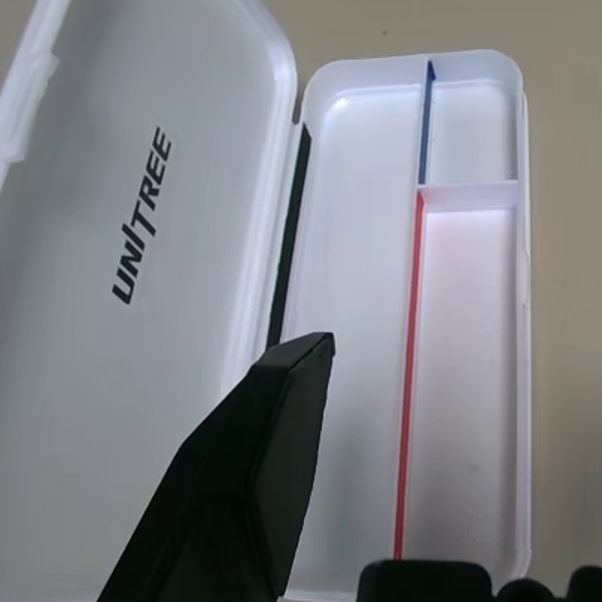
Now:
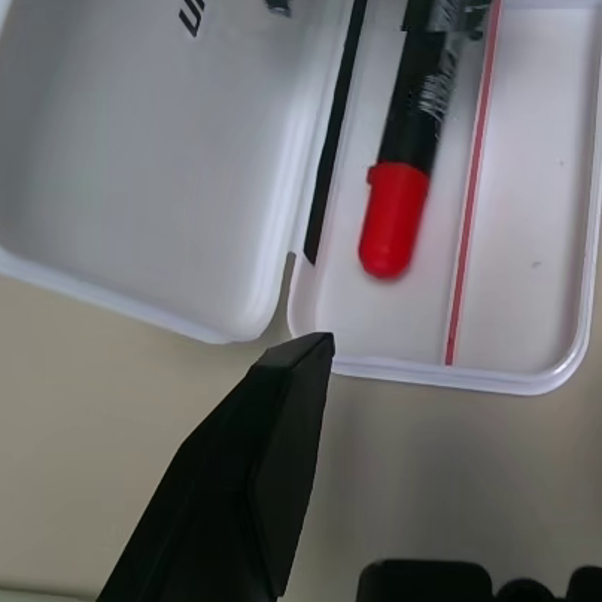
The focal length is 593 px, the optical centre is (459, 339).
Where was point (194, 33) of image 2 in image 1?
[128, 301]
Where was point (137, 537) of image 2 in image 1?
on the gripper
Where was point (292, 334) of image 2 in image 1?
hidden
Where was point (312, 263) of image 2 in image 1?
hidden
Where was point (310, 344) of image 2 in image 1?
on the gripper
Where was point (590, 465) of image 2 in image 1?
out of view
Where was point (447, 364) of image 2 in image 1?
hidden
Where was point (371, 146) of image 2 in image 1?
hidden
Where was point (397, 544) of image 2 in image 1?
out of view
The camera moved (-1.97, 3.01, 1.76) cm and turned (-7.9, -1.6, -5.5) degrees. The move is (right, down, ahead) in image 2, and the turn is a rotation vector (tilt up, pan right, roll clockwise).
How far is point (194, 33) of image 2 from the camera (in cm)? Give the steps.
Same point in image 1: (128, 301)
Lens distortion: small
With the camera's turn undone = (128, 301) rotated by (7.9, 1.6, 5.5) degrees = (151, 188)
Parallax in y = 188 - 33 = 155 px
Pixels from centre = 188 - 339 = -151 px
Depth = (focal length * move down - pixels from centre * move ahead) / parallax = (593 * 3.01 - (-151) * 1.76) / 155 = (1784.93 - (-265.76)) / 155 = 2050.69 / 155 = 13.2 cm
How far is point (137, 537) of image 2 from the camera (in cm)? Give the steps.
Same point in image 1: it moves with the camera, so can't triangulate
Depth by eye ~ 7.0 cm
